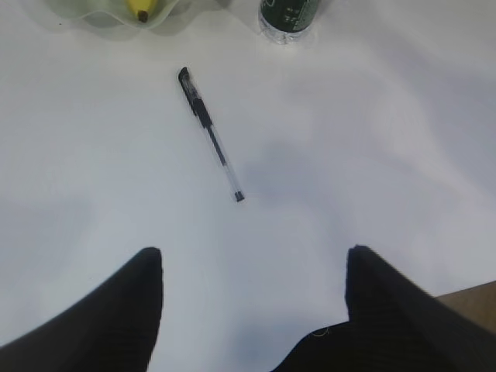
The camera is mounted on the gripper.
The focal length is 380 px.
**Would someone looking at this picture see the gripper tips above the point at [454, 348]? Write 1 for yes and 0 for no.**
1

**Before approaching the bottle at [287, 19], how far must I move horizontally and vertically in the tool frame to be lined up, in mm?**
Right 34 mm, then up 79 mm

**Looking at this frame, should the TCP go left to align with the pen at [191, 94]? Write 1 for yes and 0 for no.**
1

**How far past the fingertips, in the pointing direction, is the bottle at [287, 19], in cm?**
31.1 cm

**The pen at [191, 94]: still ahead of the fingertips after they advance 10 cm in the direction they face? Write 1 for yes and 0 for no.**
1

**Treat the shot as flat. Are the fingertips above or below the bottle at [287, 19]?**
Below

